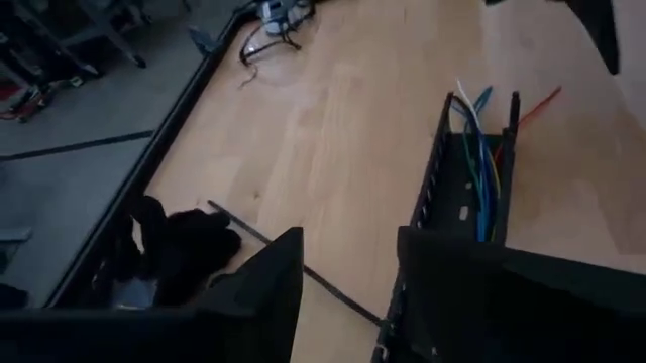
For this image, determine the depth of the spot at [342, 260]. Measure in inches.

9.7 inches

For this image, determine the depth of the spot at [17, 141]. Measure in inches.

110.2 inches

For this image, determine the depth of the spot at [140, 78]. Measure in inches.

110.2 inches

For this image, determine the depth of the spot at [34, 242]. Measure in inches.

71.4 inches

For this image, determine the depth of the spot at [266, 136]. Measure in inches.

14.7 inches

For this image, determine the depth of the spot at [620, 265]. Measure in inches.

7.4 inches

